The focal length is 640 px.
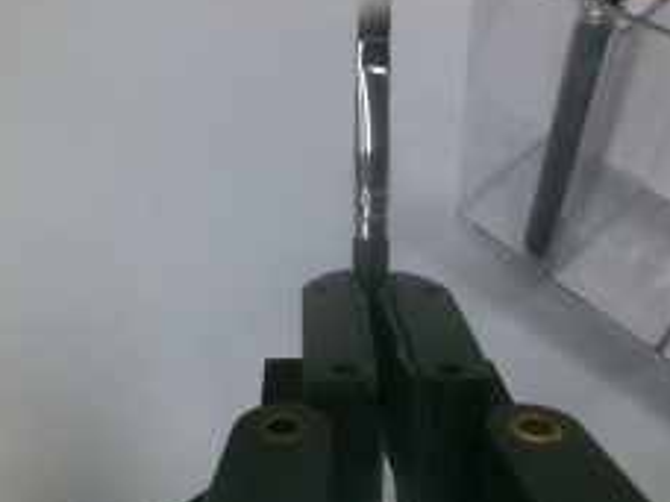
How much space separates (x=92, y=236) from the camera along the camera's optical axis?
0.815 ft

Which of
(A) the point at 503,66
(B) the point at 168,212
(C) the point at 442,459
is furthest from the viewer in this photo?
(B) the point at 168,212

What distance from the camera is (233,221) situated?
245 mm

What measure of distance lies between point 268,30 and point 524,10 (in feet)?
0.606

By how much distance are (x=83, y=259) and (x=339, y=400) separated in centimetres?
19.4

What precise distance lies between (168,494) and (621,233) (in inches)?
5.86

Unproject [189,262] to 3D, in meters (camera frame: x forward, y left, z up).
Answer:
(0.236, 0.054, -0.005)

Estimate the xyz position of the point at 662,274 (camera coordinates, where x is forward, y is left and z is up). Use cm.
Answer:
(17.4, -8.8, -0.7)

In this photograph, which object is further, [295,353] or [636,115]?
[295,353]

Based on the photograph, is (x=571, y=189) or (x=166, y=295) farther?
(x=166, y=295)

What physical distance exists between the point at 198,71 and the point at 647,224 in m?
0.214

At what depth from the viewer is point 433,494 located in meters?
0.074

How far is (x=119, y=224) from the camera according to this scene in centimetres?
25.0

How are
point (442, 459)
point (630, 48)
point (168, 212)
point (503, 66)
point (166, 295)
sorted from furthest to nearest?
point (168, 212) → point (166, 295) → point (503, 66) → point (630, 48) → point (442, 459)

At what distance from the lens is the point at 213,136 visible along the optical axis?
276 mm

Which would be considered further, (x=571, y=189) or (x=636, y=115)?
(x=571, y=189)

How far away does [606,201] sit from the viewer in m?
0.173

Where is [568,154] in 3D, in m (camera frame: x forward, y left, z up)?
(0.174, -0.062, 0.026)

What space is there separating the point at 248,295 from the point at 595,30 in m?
0.135

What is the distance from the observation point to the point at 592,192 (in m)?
0.175

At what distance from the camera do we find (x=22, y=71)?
319 millimetres

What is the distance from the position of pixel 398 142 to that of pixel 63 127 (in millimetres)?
152

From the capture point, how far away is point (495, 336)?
0.205 meters
